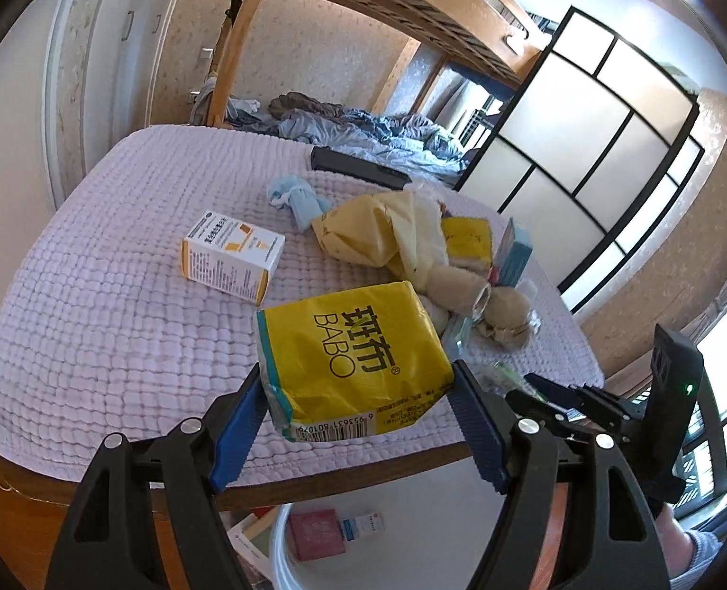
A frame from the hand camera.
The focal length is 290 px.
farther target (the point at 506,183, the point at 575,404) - the point at 506,183
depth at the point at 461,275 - 214 millimeters
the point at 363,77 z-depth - 2327 millimeters
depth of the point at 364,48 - 2040 millimeters
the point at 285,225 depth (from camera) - 260 millimeters
